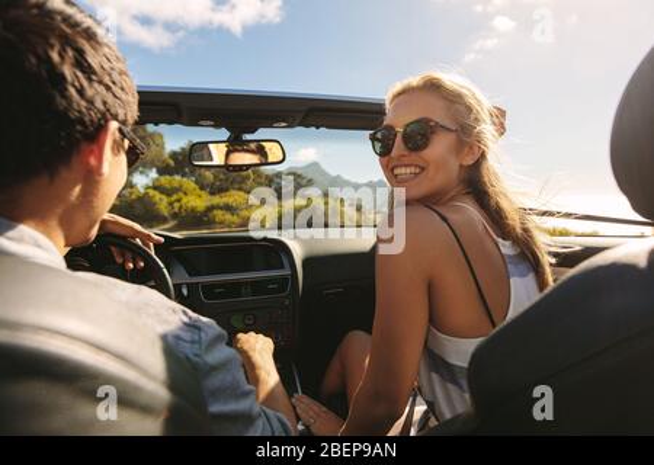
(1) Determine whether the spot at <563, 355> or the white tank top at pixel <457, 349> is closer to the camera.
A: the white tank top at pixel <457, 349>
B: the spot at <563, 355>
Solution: B
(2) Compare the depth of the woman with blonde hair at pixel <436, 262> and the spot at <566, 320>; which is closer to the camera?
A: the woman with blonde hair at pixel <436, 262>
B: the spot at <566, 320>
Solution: B
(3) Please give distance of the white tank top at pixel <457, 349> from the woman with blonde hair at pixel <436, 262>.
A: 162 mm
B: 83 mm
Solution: A
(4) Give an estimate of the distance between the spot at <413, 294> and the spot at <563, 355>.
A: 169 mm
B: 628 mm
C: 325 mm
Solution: C
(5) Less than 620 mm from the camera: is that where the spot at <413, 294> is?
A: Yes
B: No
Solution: B
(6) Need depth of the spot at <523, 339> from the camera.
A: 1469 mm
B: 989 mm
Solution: B
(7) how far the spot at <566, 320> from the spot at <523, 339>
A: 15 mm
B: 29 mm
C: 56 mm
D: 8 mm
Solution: C
